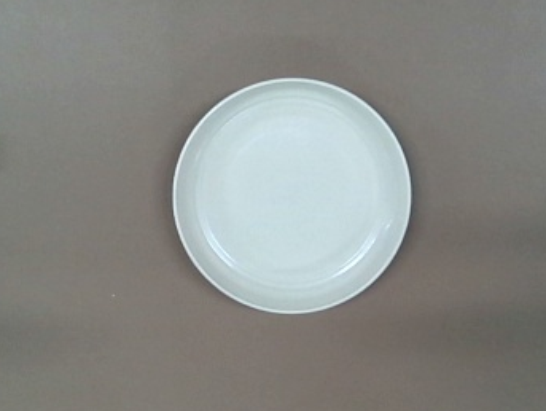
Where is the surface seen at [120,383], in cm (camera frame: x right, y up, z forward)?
(-14.5, -16.8, 57.2)

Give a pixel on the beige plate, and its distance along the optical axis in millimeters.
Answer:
[293, 195], 534 millimeters

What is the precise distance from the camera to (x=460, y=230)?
54.0 cm

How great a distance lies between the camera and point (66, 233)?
21.58 inches

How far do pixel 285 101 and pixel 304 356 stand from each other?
0.231 meters

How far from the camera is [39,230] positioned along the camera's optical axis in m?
0.548

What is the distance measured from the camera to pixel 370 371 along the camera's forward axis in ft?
1.850

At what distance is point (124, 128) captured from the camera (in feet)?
1.744

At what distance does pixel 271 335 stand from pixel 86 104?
259 millimetres

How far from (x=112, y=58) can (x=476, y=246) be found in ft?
1.153

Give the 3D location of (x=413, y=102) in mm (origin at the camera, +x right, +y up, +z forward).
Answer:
(117, 85, 524)

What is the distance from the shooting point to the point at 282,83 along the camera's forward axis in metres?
0.499

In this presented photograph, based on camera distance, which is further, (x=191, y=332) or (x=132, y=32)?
(x=191, y=332)

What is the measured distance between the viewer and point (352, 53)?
0.518 metres

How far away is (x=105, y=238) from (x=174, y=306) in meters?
0.087

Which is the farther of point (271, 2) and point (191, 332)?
point (191, 332)

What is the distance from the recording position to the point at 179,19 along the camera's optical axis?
1.695 feet
